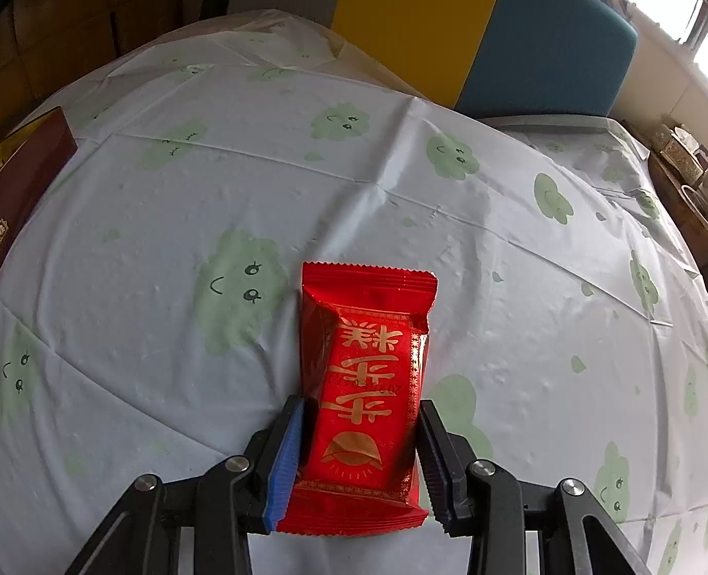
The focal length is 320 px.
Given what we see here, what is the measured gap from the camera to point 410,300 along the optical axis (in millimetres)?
129

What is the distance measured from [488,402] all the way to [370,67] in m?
0.75

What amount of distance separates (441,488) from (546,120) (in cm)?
80.4

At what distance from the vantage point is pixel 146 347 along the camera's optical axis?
0.376ft

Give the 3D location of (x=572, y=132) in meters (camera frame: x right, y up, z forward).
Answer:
(0.508, 0.387, 0.542)

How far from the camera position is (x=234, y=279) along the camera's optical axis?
140mm

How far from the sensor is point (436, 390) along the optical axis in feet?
0.41

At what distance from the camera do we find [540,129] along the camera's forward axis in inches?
22.40

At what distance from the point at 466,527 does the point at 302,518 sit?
0.189 ft

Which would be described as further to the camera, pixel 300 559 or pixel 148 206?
pixel 148 206

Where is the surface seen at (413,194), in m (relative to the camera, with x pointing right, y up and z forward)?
(0.037, 0.060, 0.191)

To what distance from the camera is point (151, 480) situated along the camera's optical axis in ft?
0.19

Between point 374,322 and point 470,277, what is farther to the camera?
point 470,277

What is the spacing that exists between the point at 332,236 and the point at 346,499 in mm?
123

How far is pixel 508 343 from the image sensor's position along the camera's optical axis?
145 mm

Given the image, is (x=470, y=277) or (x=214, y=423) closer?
(x=214, y=423)

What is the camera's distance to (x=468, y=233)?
0.591ft

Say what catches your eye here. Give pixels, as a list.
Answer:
- box [4, 213]
